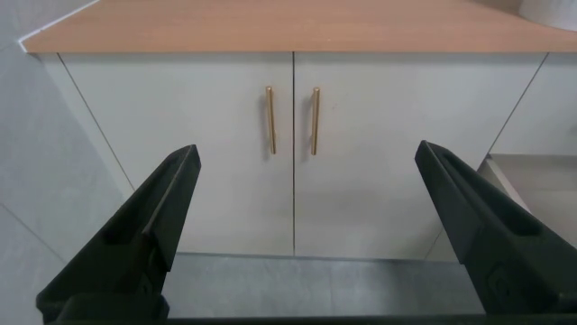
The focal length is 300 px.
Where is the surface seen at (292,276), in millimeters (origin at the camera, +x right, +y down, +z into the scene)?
(25, 359, 963)

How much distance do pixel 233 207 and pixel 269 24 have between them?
0.44 metres

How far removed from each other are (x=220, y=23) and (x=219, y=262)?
0.76 meters

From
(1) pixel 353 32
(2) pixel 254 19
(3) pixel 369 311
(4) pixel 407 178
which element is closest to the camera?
(1) pixel 353 32

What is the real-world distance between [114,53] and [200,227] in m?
0.49

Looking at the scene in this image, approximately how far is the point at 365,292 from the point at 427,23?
770mm

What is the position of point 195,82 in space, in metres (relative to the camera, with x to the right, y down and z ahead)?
(-0.156, -0.147, 0.507)

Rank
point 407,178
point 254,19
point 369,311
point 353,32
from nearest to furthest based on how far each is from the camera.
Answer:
point 353,32 → point 254,19 → point 407,178 → point 369,311

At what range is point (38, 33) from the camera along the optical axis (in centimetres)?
49.2

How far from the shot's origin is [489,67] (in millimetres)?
459

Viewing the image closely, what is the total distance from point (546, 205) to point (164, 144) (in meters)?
0.92

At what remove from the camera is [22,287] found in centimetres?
48.4

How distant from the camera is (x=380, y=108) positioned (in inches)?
20.65

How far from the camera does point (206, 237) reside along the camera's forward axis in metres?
0.85

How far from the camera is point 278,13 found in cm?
57.1

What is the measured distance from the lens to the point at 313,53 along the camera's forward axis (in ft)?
1.51

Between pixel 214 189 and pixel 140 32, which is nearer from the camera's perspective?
pixel 140 32

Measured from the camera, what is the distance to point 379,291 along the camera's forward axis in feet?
3.02

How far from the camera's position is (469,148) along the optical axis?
579mm

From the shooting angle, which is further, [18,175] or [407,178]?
[407,178]

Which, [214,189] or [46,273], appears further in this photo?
[214,189]

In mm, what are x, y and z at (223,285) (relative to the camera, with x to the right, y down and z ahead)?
(-200, 382, 946)

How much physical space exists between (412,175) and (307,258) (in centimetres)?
51.1
